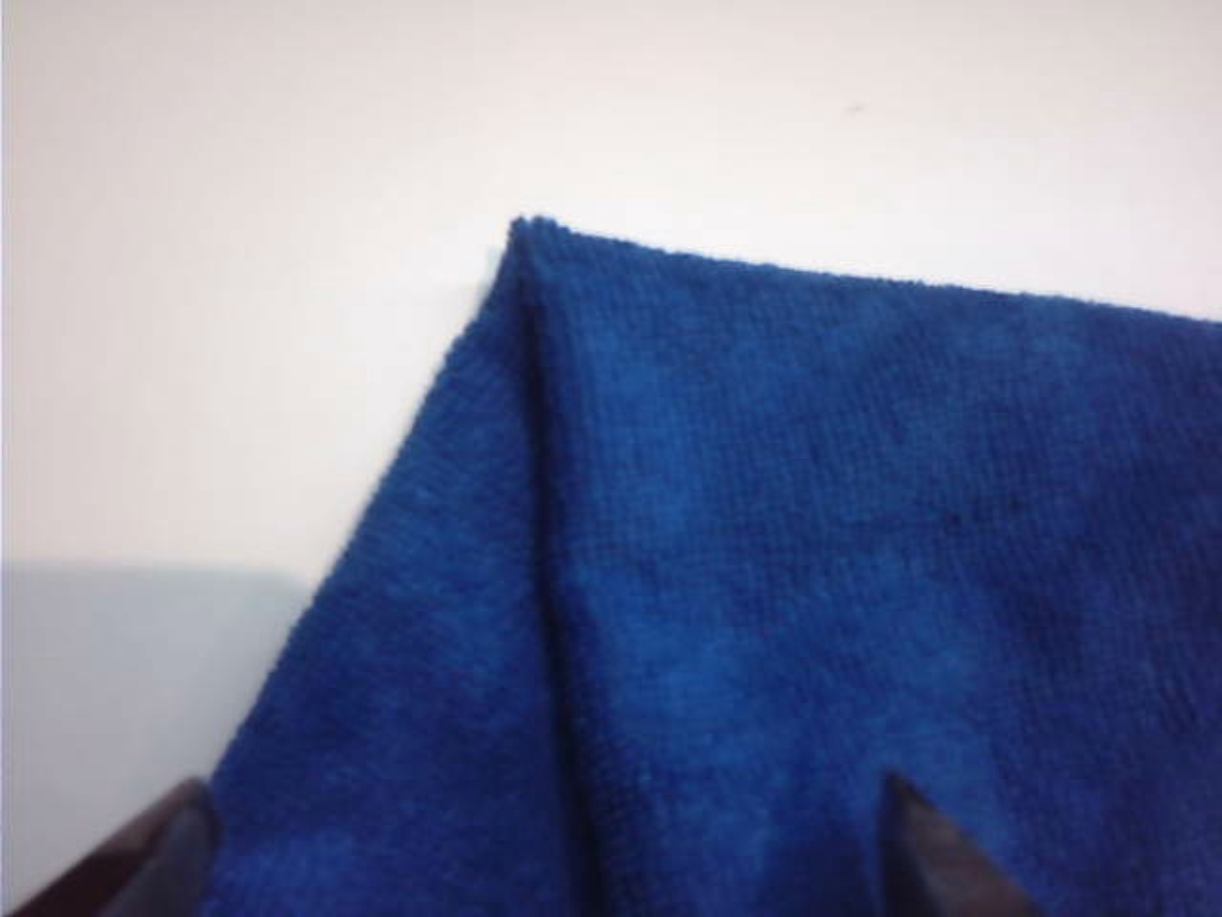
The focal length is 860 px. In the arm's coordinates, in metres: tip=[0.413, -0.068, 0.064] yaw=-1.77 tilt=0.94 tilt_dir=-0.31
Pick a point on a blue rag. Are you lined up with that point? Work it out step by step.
Blue rag: pixel (722, 543)
Going straight down, the gripper lands at: (530, 815)
Error right in the image ~ 0.025 m
Error up in the image ~ 0.038 m
Image right, in the arm's axes = (cos(yaw), sin(yaw)) = (cos(-1.77), sin(-1.77)) = (-0.198, -0.980)
Image up, in the arm's axes = (-sin(yaw), cos(yaw)) = (0.980, -0.198)
Move = error right * image right + error up * image up = 0.025 * (-0.198, -0.980) + 0.038 * (0.980, -0.198) = (0.032, -0.032) m
Target = tip + move = (0.413, -0.068) + (0.032, -0.032) = (0.445, -0.100) m
Distance to move = sqrt(0.032**2 + (-0.032)**2) = 0.045 m
Lined up (within 0.02 m)? 0.045 >= 0.02, so no
